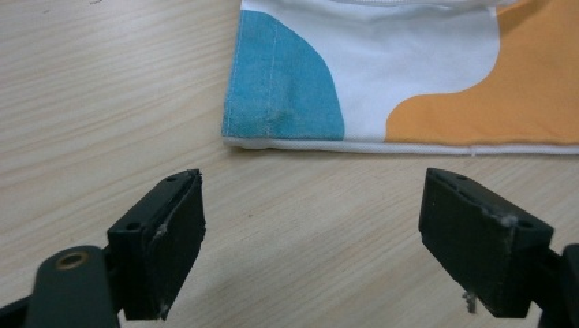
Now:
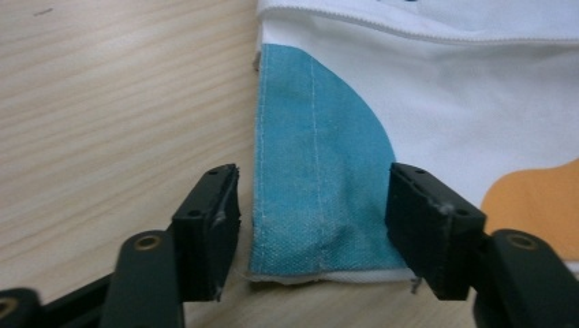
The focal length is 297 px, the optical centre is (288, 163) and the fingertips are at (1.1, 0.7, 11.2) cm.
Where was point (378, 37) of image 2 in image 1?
[330, 8]
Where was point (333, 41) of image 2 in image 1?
[295, 11]
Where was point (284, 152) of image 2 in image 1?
[249, 72]
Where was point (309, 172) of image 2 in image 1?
[264, 83]
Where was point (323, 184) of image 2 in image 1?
[273, 89]
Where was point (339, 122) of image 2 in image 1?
[292, 59]
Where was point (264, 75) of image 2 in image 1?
[240, 28]
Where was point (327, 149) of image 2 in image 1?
[279, 72]
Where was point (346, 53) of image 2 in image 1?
[303, 19]
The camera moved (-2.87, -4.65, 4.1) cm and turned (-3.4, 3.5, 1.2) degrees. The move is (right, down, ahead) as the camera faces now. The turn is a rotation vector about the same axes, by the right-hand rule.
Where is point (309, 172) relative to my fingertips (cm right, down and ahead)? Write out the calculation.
Match in image 1: (264, 83)
Lens distortion: small
With the camera's turn undone = (264, 83) rotated by (3.4, -3.5, -1.2) degrees = (243, 64)
Parallax in y = 64 - 172 = -108 px
Pixels from centre = 64 - 163 = -99 px
Depth = (focal length * move down - pixels from centre * move ahead) / parallax = (297 * (-4.65) - (-99) * 4.1) / (-108) = (-1381.05 - (-405.9)) / (-108) = -975.15 / (-108) = 9.0 cm
Right of the camera = (x - centre x) * depth / focal length = (309 - 288) * 9.0 / 297 = 0.6 cm
Down from the camera = (y - centre y) * depth / focal length = (172 - 163) * 9.0 / 297 = 0.3 cm
From the fingertips = (right, down, depth) - fingertips = (0.6, 0.3, 9.0) - (1.1, 0.7, 11.2) = (-0.5, -0.4, -2.2) cm
Would the fingertips close on that exact spot? maybe
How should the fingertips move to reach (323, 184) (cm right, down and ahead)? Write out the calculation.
Match in image 1: (273, 89)
Lens distortion: small
With the camera's turn undone = (273, 89) rotated by (3.4, -3.5, -1.2) degrees = (253, 70)
Parallax in y = 70 - 184 = -114 px
Pixels from centre = 70 - 163 = -93 px
Depth = (focal length * move down - pixels from centre * move ahead) / parallax = (297 * (-4.65) - (-93) * 4.1) / (-114) = (-1381.05 - (-381.3)) / (-114) = -999.75 / (-114) = 8.8 cm
Right of the camera = (x - centre x) * depth / focal length = (323 - 288) * 8.8 / 297 = 1.0 cm
Down from the camera = (y - centre y) * depth / focal length = (184 - 163) * 8.8 / 297 = 0.6 cm
From the fingertips = (right, down, depth) - fingertips = (1.0, 0.6, 8.8) - (1.1, 0.7, 11.2) = (-0.1, -0.1, -2.4) cm
Would the fingertips close on that exact spot? yes
